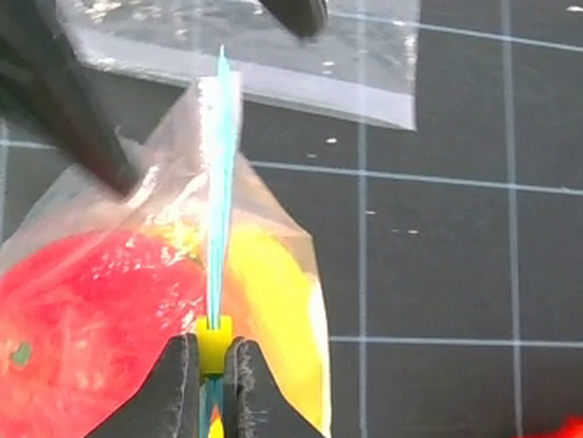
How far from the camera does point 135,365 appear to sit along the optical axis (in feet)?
0.60

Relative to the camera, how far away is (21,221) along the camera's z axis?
37.1 centimetres

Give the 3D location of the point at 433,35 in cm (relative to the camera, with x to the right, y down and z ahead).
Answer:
(9.3, -12.1, 47.8)

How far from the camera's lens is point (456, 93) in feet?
1.56

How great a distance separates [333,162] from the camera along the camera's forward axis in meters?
0.44

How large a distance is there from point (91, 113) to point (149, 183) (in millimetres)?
27

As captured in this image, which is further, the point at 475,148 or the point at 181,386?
the point at 475,148

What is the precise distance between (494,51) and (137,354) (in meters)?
0.39

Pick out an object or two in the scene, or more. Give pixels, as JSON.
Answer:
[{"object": "teal zipper", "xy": [219, 188]}]

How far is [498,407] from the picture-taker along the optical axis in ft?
1.46

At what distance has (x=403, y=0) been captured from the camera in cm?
47.5

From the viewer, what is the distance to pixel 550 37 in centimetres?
50.8

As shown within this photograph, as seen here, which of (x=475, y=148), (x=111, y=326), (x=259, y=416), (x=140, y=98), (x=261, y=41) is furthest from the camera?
(x=475, y=148)

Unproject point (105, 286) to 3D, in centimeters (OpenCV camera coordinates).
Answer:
(-5.1, 1.9, 18.4)

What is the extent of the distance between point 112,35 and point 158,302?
26.9cm

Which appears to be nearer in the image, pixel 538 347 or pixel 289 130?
pixel 289 130

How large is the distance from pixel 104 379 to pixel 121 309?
0.79 inches

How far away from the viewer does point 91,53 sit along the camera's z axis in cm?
40.1
